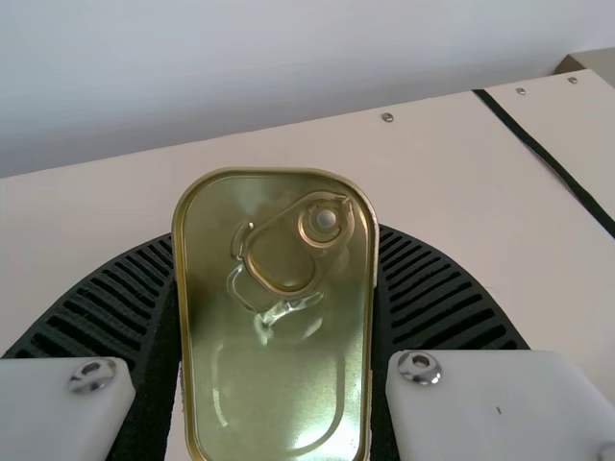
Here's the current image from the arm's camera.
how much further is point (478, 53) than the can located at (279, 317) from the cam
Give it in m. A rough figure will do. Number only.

0.44

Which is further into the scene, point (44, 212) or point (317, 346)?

point (44, 212)

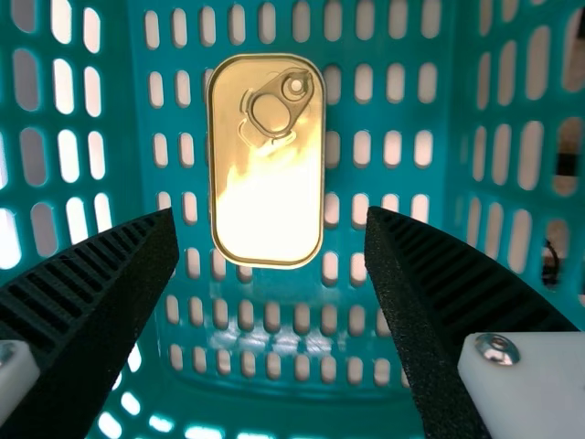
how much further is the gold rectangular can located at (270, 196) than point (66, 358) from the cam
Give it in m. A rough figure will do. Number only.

0.11

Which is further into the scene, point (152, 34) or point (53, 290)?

point (152, 34)

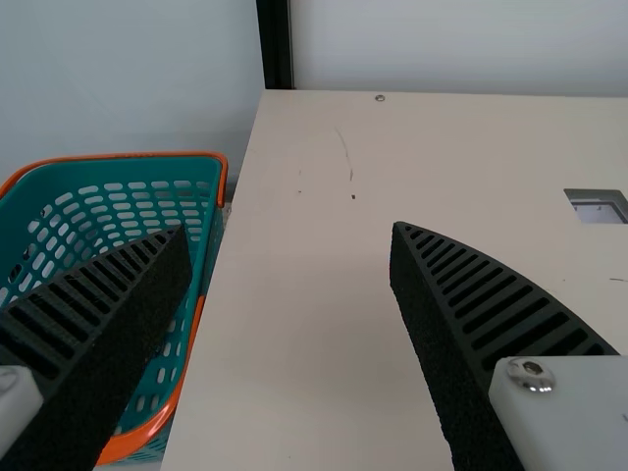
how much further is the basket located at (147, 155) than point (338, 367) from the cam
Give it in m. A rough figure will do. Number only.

0.26

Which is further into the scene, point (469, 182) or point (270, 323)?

point (469, 182)

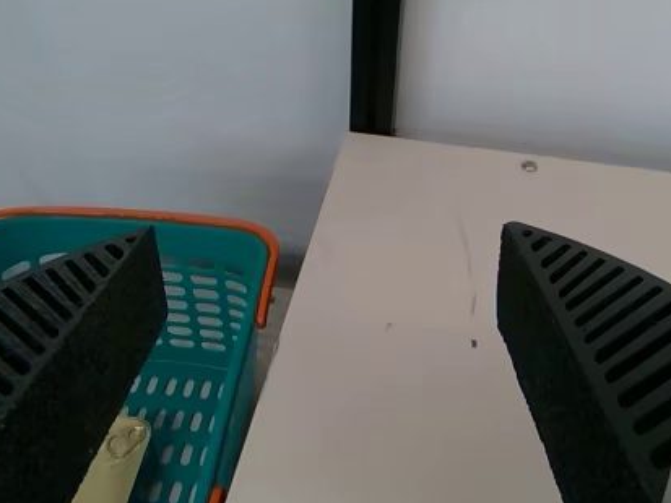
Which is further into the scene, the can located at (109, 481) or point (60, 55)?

point (60, 55)

